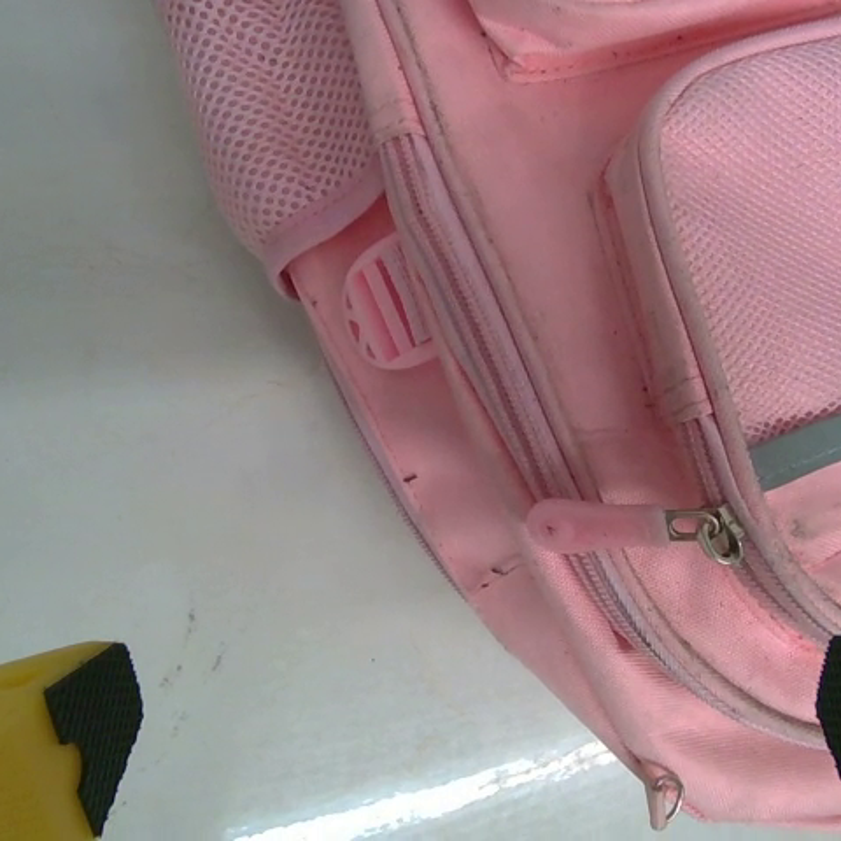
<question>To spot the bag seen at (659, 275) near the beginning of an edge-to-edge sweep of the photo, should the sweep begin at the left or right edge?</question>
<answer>right</answer>
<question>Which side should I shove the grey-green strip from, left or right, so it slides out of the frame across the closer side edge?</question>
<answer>left</answer>
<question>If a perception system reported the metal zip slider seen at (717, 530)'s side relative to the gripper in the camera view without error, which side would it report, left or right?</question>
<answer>right</answer>
